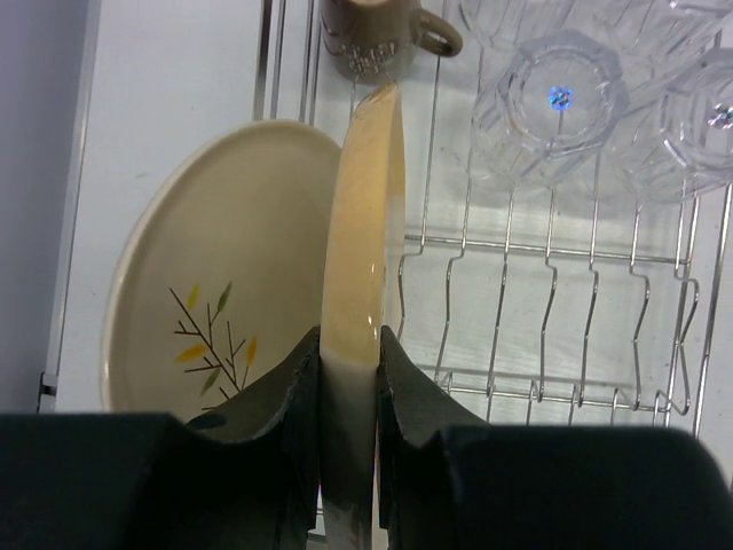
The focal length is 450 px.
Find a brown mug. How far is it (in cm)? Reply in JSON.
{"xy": [372, 37], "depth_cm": 25.9}
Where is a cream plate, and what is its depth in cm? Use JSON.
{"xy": [218, 287], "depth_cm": 19.1}
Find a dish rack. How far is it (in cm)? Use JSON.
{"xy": [558, 306], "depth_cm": 34.1}
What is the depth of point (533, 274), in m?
0.340
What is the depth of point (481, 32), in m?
0.328
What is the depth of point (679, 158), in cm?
22.8
